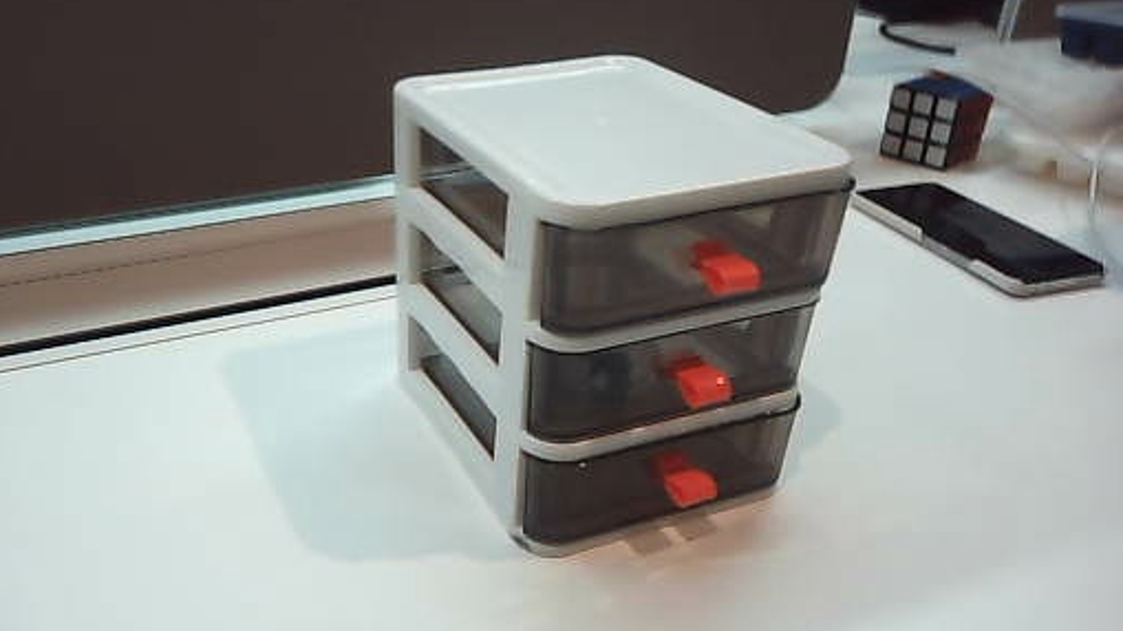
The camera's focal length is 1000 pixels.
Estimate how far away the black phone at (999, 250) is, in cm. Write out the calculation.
Physical size ≈ 15.6 cm
Edges: (874, 189), (1076, 288)
Size in the image = sqrt((1076 - 874)^2 + (288 - 189)^2) = 225 px
Distance = focal length * physical size / size in the image = 1000 * 15.6 / 225 = 69.3 cm
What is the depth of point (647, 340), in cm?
38.1
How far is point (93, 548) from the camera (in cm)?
42.0
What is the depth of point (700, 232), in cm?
36.3
